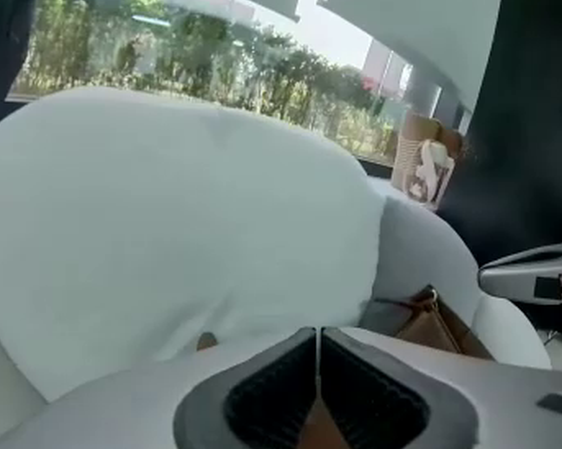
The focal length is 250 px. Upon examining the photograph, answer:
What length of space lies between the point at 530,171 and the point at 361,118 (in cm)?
63.6

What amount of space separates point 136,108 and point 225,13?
54.5 cm

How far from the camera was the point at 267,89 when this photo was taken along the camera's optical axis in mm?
686

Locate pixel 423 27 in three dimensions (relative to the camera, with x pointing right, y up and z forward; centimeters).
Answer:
(43.1, 62.0, 55.2)

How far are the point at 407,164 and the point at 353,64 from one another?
1.281 feet

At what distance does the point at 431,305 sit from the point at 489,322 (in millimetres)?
158

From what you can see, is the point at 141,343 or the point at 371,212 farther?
the point at 371,212

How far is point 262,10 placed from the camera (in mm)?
499

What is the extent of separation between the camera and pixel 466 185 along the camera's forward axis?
0.507 meters

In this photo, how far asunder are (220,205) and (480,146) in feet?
2.007

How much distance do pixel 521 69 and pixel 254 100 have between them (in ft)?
2.373

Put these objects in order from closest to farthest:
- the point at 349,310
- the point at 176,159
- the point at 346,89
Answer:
1. the point at 176,159
2. the point at 349,310
3. the point at 346,89

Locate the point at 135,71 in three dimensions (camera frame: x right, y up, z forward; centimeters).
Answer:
(-38.4, 37.9, 52.7)

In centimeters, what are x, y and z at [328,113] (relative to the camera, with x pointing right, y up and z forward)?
(16.5, 39.8, 82.0)

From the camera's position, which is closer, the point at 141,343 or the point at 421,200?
the point at 141,343

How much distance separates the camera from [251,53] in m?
0.606

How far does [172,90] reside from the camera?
596 millimetres

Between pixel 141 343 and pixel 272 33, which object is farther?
pixel 272 33

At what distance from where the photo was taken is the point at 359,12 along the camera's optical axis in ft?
1.557

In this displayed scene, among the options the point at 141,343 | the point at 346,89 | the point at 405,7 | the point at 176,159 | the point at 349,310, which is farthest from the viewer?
the point at 346,89

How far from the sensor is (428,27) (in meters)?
0.557

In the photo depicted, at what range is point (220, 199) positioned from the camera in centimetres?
22.3

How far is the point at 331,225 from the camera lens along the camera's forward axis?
0.280m
